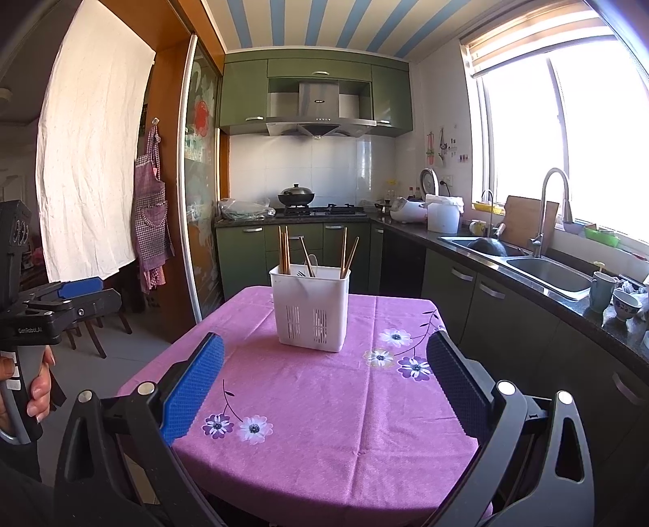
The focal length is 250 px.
Operator: If you had to point to where the apron is, would you point left or right of centre?
Robot: left
Operator: If a pan meant to centre the apron went the right way but far too far, which edge of the view would the apron drift toward, left or right?
Robot: right
